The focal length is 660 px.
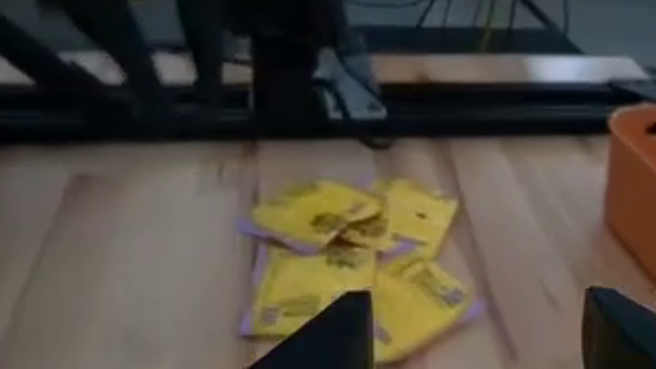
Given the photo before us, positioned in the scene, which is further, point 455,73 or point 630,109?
point 455,73

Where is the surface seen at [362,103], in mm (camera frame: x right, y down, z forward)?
(31, -70, 575)

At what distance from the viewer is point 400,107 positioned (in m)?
0.59

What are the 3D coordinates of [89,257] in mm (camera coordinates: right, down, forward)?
(-151, 47, 437)

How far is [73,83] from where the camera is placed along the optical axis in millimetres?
533

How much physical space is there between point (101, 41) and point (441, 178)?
1.031 feet

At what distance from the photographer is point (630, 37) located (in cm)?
329.9

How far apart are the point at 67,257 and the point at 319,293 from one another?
168mm

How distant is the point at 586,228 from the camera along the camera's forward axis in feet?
1.53

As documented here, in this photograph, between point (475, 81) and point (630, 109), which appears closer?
point (630, 109)

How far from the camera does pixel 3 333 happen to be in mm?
382

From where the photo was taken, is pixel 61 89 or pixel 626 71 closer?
pixel 61 89

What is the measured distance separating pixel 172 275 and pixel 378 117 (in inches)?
9.05

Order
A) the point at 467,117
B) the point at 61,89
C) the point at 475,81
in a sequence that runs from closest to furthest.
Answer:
the point at 61,89
the point at 467,117
the point at 475,81

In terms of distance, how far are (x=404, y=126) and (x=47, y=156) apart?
28.9cm

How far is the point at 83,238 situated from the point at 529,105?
0.40 metres

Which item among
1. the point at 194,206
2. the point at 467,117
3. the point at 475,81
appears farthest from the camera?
the point at 475,81

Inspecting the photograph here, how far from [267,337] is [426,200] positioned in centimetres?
16.6

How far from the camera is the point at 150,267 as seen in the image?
1.409 feet

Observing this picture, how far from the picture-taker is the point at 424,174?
1.726 ft

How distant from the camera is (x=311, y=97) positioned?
0.56m

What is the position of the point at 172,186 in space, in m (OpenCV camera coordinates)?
(-0.114, 0.002, 0.504)

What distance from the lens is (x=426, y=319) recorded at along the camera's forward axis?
1.234 feet
